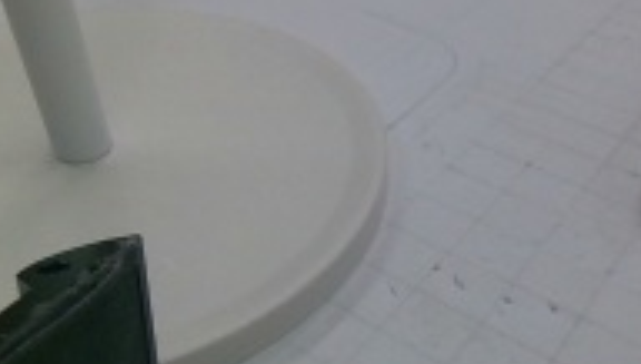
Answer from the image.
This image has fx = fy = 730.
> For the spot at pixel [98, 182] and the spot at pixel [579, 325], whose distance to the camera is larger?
spot at pixel [98, 182]
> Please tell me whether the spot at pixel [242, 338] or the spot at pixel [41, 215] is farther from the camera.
spot at pixel [41, 215]
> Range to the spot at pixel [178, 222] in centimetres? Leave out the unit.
23.6
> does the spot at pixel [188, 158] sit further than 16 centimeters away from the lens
Yep
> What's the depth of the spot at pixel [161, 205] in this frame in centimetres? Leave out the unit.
24.2
